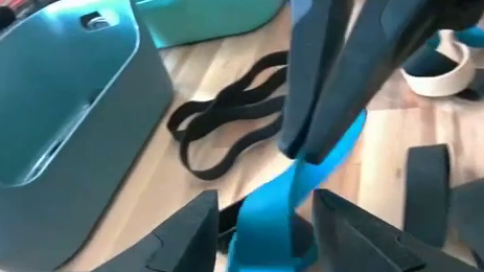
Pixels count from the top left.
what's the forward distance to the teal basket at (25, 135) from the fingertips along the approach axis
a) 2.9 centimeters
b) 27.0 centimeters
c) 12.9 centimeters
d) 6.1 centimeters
b)
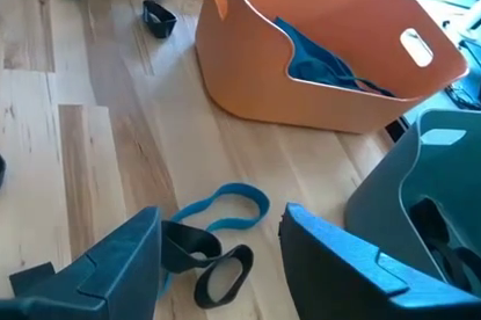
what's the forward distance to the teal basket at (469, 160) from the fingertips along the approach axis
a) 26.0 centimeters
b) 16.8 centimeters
a)
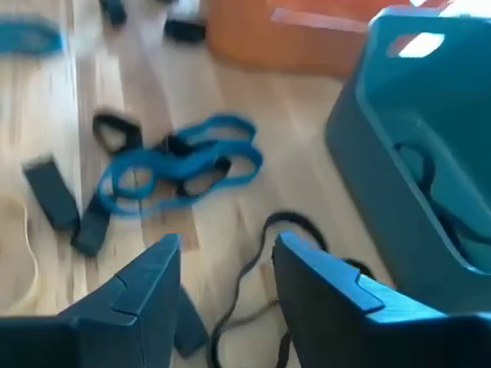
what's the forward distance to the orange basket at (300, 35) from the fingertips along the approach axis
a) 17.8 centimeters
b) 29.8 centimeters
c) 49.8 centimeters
b)
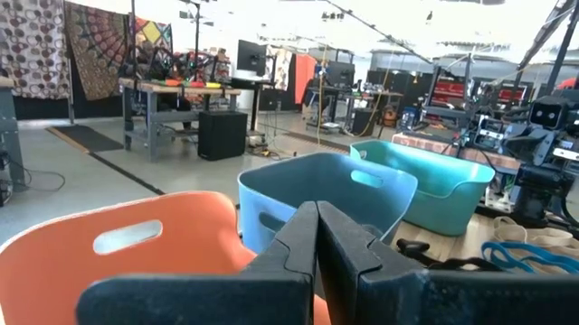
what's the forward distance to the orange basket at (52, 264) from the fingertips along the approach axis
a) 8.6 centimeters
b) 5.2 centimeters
a)
